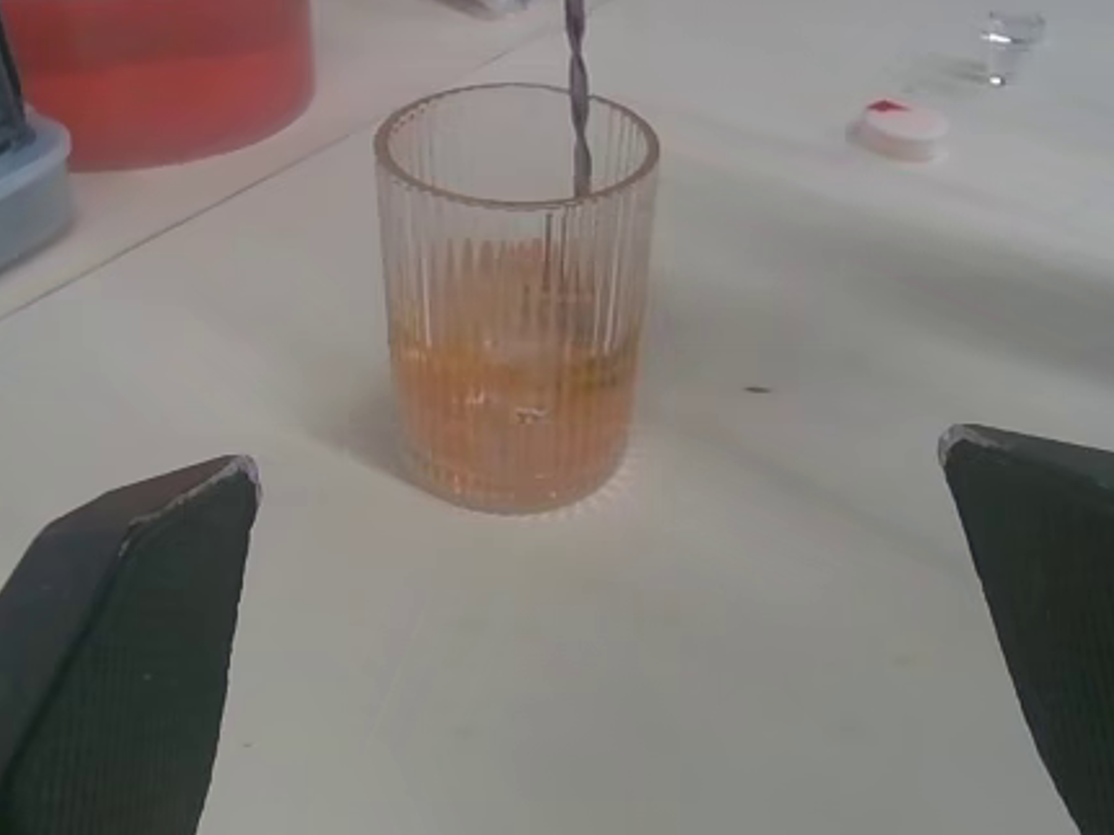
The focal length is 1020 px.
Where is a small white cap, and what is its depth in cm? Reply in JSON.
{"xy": [898, 130], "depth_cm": 43.6}
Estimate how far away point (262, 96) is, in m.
0.438
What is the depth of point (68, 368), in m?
0.324
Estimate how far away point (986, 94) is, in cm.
48.6
